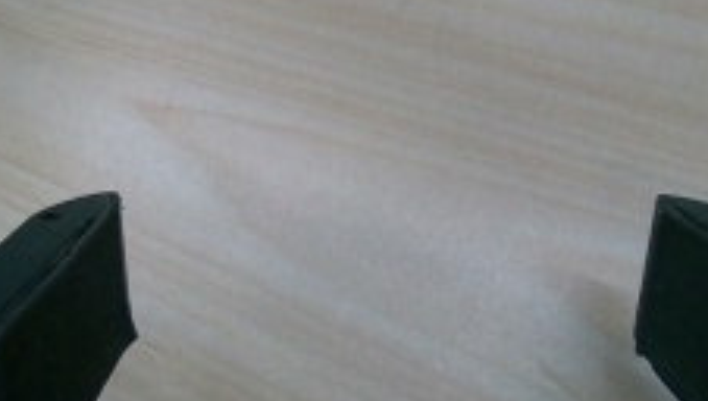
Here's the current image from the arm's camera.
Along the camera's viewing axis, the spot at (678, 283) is 8.7 centimetres out.
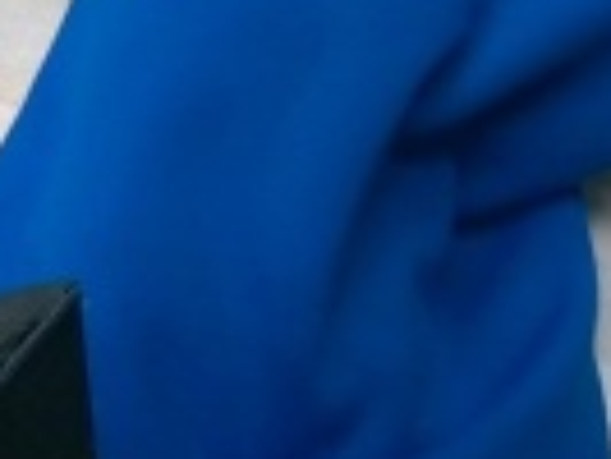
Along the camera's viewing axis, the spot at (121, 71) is 13.3 centimetres out.
